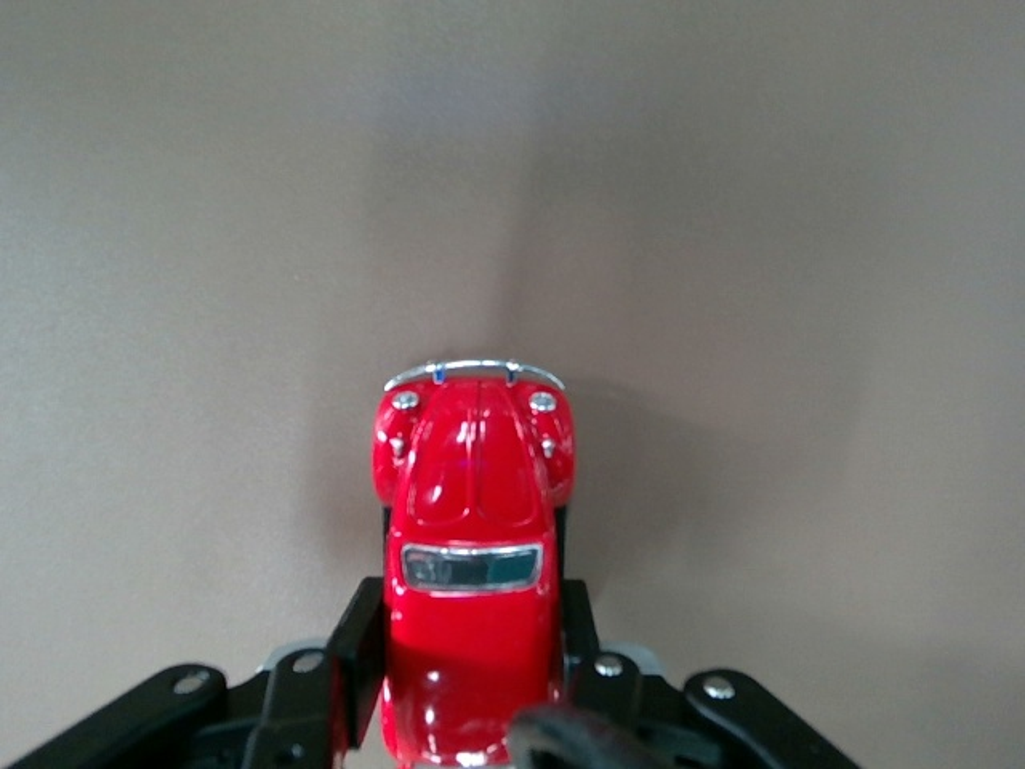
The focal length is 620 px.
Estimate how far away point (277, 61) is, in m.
0.153
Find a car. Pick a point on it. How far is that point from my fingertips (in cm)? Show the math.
Where the fingertips would meet: pixel (475, 612), depth ~ 16.4 cm
Car: pixel (474, 460), depth ~ 13.2 cm
Ahead = object depth - fingertip depth = 13.2 - 16.4 = -3.2 cm
Right of the fingertips ~ 0.2 cm
Down from the fingertips ~ -4.4 cm
Distance = sqrt(ahead**2 + right**2 + down**2) = sqrt((-3.2)**2 + 0.2**2 + (-4.4)**2) = 5.4 cm
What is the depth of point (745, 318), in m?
0.165
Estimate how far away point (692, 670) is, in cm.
17.4
